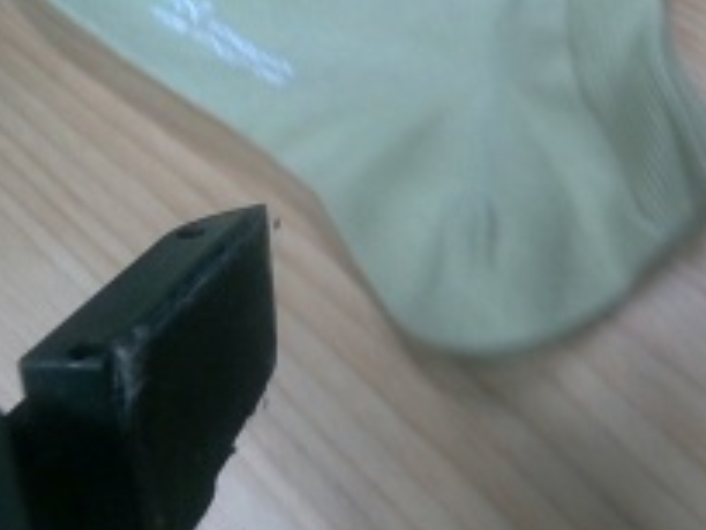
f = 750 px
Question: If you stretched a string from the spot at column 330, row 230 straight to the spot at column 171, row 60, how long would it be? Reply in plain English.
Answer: Taking depth into account, the spot at column 330, row 230 and the spot at column 171, row 60 are 6 centimeters apart.

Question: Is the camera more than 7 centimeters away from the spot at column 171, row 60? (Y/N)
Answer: Y.

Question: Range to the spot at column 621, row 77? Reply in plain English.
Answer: The spot at column 621, row 77 appears at a camera distance of 14 centimeters.

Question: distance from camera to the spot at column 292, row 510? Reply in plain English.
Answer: The distance from the camera to the spot at column 292, row 510 is 14 centimeters.

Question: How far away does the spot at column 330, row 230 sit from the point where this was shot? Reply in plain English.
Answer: In camera coordinates, the spot at column 330, row 230 has a depth of 16 centimeters.

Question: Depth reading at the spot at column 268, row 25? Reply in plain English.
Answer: The spot at column 268, row 25 appears at a camera distance of 17 centimeters.

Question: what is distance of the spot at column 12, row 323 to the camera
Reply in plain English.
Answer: Along the camera's viewing axis, the spot at column 12, row 323 is 17 centimeters out.

